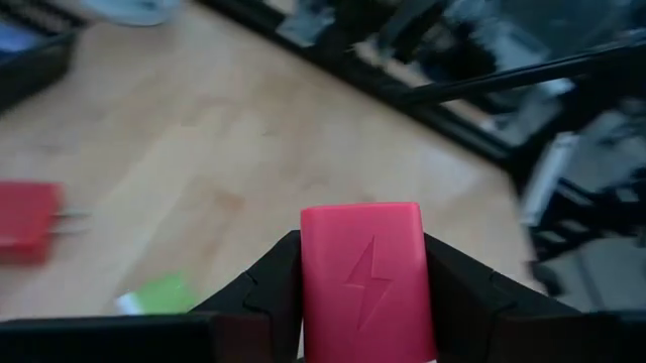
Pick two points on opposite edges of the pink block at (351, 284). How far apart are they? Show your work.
True span ≈ 3.0 cm
Edges: (303, 286), (428, 281)
Apparent span = √((428 − 303)² + (286 − 281)²) = 125 px
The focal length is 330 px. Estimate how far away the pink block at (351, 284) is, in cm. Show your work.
Distance = focal length × true span ÷ apparent span = 330 × 3.0 ÷ 125 = 7.9 cm
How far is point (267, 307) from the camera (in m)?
0.062
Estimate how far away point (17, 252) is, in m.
0.182
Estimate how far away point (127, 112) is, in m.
0.292
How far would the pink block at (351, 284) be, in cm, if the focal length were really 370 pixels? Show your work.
Distance = focal length × true span ÷ apparent span = 370 × 3.0 ÷ 125 = 8.9 cm
